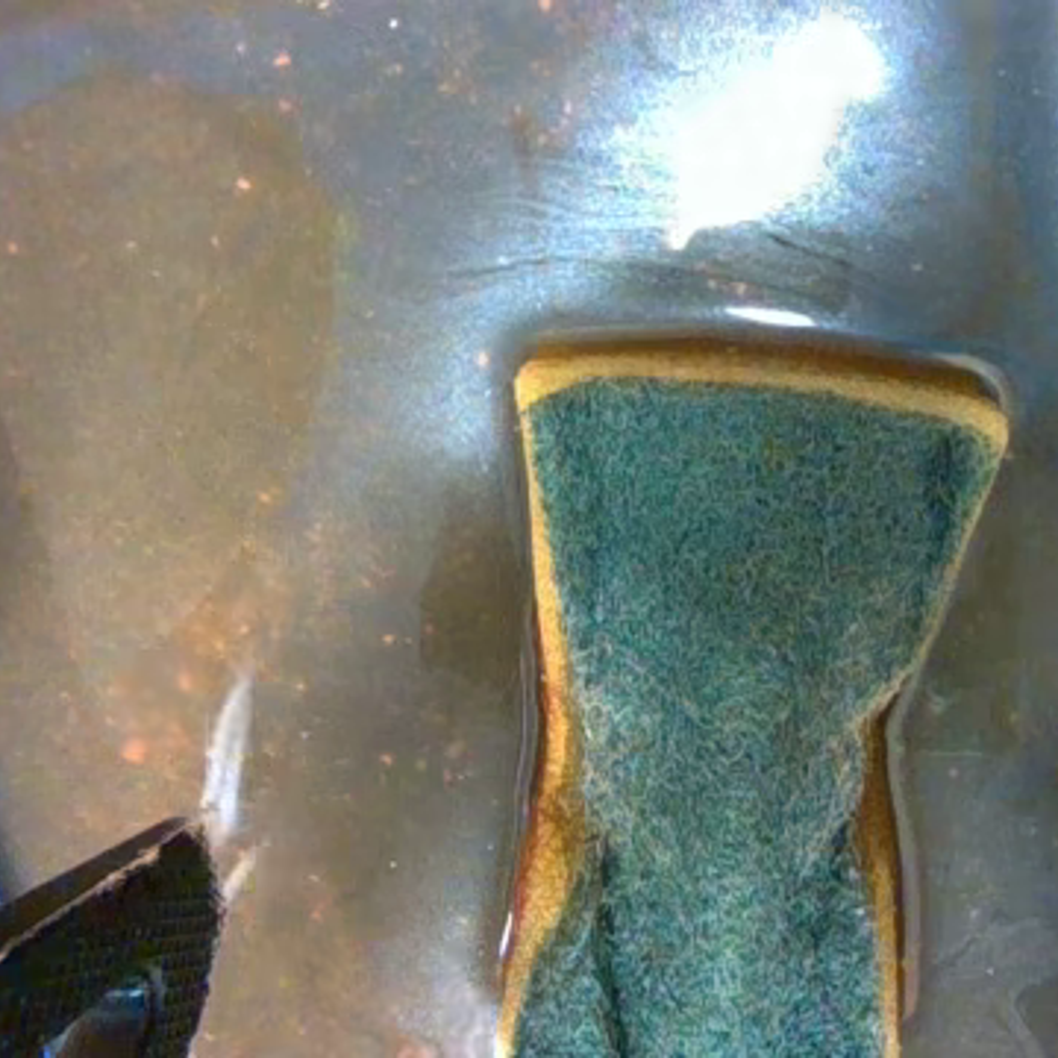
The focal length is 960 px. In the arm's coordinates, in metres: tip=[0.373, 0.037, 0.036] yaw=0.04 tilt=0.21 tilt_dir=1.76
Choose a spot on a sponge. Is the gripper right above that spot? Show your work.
Sponge: at (759, 474)
Spot straight below the gripper: (673, 797)
Error right in the image ≈ 0.010 m
Error up in the image ≈ 0.039 m
Image right, in the arm's axes = (cos(yaw), sin(yaw)) = (cos(0.04), sin(0.04)) = (0.999, 0.040)
Image up, in the arm's axes = (-sin(yaw), cos(yaw)) = (-0.040, 0.999)
Move = error right * image right + error up * image up = 0.010 * (0.999, 0.040) + 0.039 * (-0.040, 0.999) = (0.008, 0.039) m
New position = tip + move = (0.373, 0.037) + (0.008, 0.039) = (0.381, 0.076) m
Distance to move = sqrt(0.008^2 + 0.039^2) = 0.040 m
Lined up (within 0.02 m)? 0.040 >= 0.02, so no
